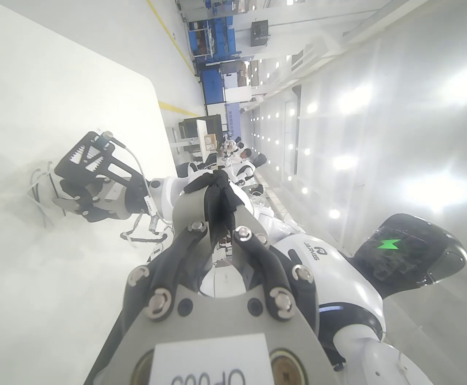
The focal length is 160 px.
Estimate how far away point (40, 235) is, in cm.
26.1
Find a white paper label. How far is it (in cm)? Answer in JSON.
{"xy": [235, 360], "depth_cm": 4.8}
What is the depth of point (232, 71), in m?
5.491
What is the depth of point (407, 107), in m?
3.238
